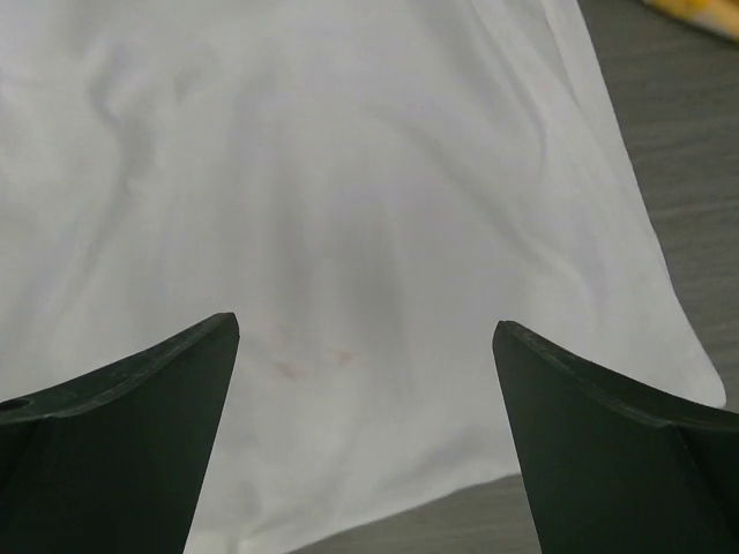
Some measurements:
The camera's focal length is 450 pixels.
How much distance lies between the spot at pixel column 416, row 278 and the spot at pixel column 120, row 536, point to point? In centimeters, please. About 21.4 centimeters
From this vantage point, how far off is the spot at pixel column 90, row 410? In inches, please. About 2.9 inches
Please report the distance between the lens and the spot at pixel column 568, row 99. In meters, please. About 0.277 meters
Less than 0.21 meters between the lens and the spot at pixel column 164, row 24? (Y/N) N
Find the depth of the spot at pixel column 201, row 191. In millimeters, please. About 289 millimeters
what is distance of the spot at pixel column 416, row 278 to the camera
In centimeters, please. About 27.9 centimeters
